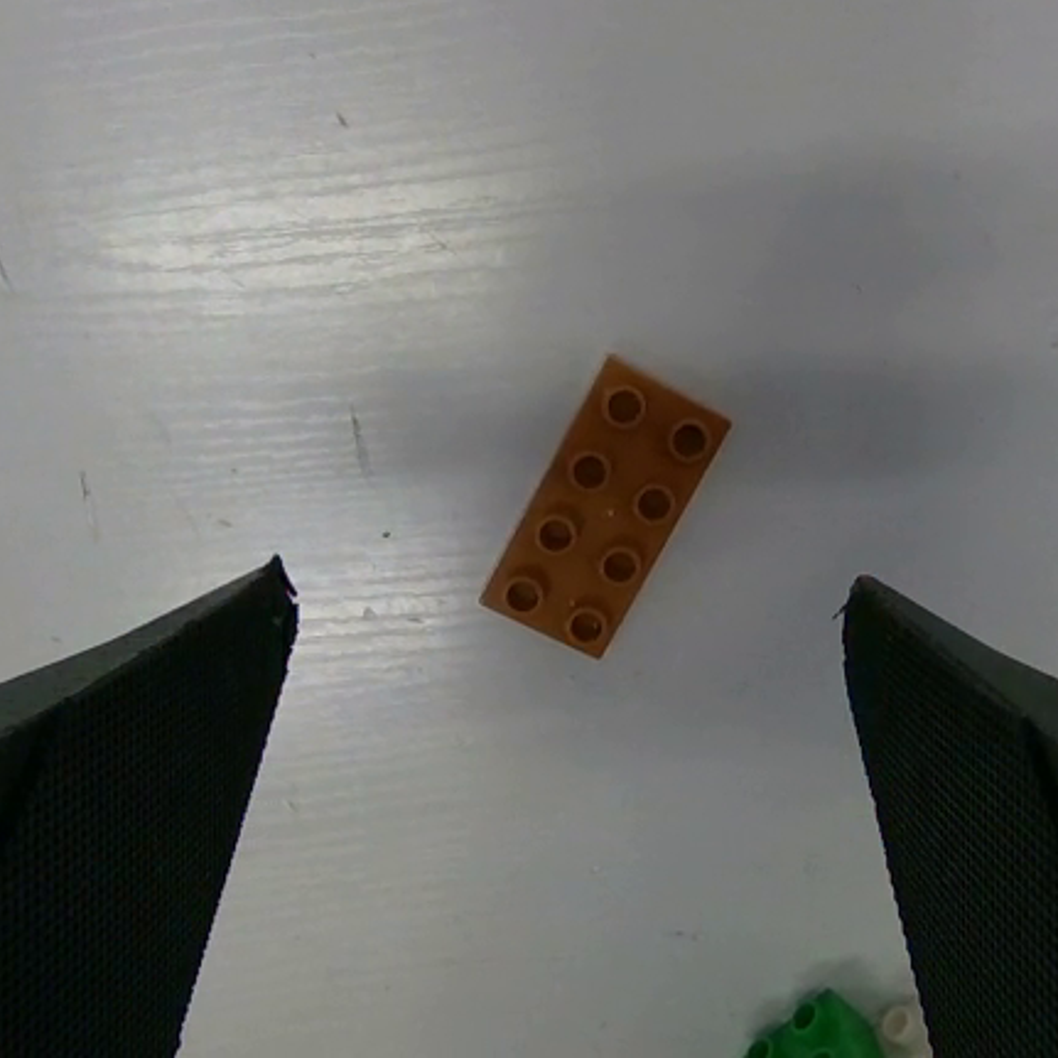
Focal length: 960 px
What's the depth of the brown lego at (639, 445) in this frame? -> Approx. 213 mm
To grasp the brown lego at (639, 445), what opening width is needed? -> Approx. 32 mm
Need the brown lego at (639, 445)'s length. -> Approx. 63 mm
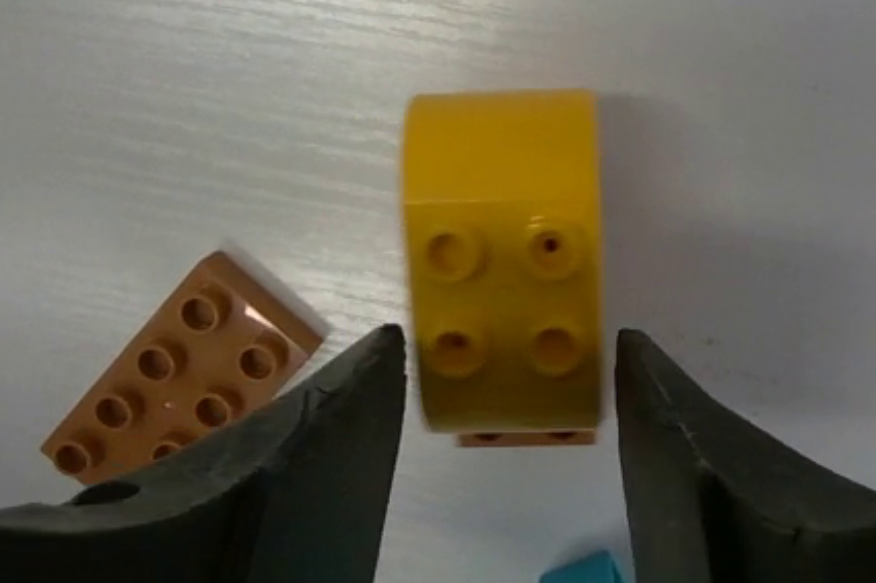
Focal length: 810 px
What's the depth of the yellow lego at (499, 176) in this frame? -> Approx. 131 mm
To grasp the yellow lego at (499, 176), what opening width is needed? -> Approx. 31 mm
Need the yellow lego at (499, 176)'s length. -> Approx. 59 mm
